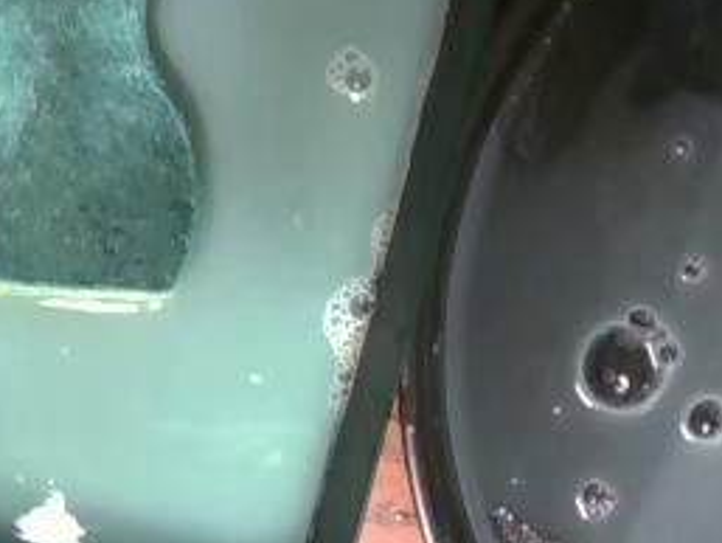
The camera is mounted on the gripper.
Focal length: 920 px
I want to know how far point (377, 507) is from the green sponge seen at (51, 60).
roughly 15.8 cm
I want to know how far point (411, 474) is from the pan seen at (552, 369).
roughly 5.5 cm
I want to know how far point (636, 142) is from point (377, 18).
roughly 8.5 cm
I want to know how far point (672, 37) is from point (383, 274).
roughly 11.0 cm
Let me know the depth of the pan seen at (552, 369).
roughly 27.5 cm
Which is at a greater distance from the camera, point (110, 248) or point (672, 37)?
point (672, 37)
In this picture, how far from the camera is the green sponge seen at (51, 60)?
roughly 24.0 cm
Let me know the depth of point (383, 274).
roughly 26.6 cm
